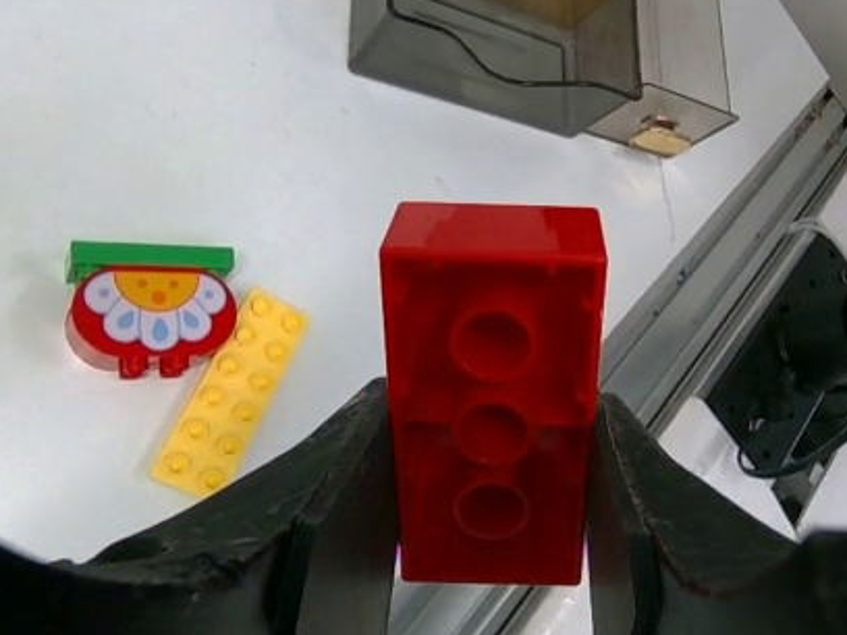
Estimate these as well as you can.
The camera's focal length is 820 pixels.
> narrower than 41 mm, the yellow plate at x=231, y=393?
Yes
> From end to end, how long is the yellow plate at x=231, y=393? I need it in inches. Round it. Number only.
4
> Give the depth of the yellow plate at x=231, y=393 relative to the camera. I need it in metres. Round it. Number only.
0.36
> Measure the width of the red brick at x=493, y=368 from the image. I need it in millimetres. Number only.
33
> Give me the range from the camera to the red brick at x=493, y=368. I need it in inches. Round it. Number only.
5
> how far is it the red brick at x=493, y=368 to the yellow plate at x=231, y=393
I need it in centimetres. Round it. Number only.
27
